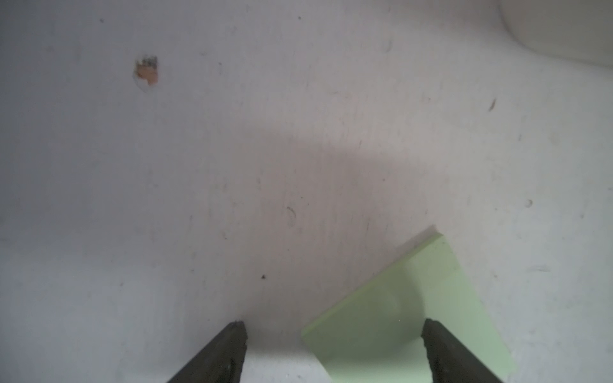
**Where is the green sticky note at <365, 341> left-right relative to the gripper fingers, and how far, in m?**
0.020 m right.

